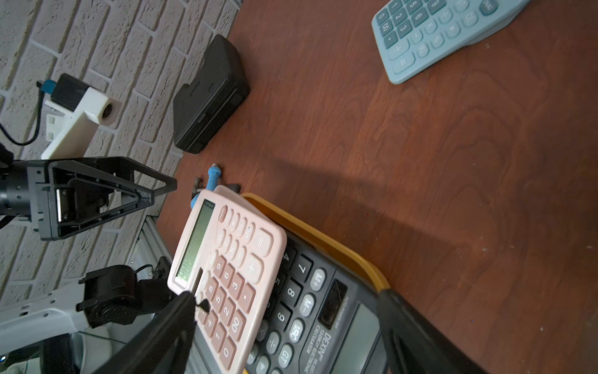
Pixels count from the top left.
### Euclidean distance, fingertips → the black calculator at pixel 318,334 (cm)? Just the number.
8.8

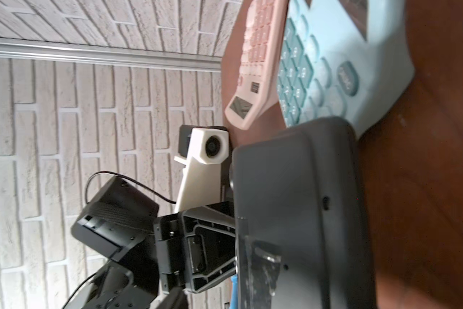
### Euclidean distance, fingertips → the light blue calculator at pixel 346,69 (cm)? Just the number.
9.8

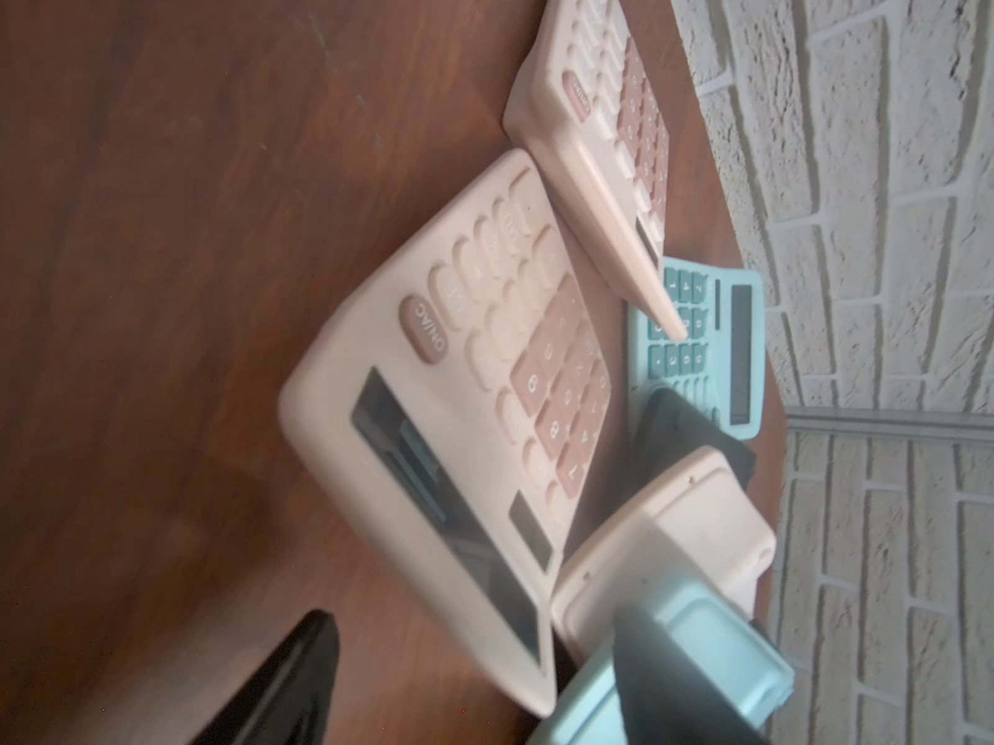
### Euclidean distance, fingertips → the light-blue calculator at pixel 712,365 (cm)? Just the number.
26.2

